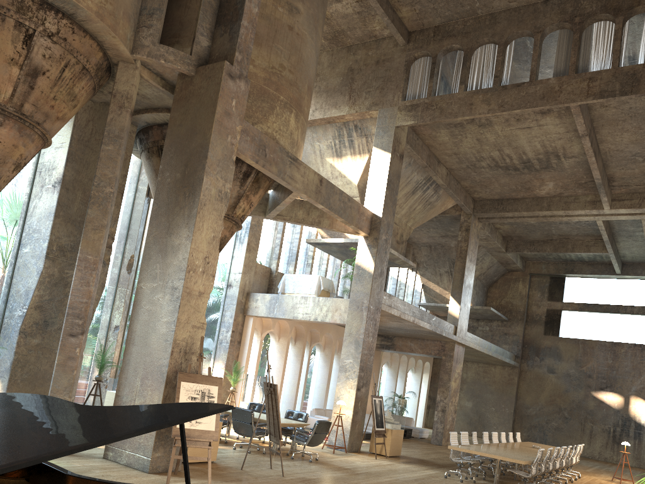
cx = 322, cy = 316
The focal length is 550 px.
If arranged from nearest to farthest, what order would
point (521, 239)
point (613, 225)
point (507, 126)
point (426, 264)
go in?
1. point (507, 126)
2. point (613, 225)
3. point (521, 239)
4. point (426, 264)

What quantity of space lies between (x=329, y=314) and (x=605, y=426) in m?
17.4

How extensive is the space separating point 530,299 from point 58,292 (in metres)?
24.1

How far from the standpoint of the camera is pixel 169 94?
32.4ft

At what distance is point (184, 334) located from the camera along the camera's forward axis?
846 centimetres

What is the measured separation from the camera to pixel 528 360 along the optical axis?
28251mm

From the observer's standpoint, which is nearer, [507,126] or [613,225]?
[507,126]

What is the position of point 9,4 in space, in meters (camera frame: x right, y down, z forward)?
(-4.27, -4.25, 7.54)

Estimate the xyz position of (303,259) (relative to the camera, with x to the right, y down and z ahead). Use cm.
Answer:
(-197, -604, 5878)

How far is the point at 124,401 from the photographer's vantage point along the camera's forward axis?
8.64 m

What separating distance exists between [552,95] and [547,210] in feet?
24.4

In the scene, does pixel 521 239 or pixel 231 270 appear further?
pixel 521 239

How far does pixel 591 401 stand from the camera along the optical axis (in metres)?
26.4

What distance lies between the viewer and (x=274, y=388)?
961 cm

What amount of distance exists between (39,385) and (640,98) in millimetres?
14578

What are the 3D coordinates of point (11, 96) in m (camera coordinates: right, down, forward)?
(-4.51, -3.20, 8.02)

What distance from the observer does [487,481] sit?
13.0 metres

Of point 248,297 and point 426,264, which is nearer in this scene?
point 248,297

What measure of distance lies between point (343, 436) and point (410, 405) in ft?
50.0

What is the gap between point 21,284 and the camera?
10448mm

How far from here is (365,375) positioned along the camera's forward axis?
14.6 m

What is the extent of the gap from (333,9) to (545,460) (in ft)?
41.5

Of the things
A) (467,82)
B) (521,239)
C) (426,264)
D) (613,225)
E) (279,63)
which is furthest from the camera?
(426,264)
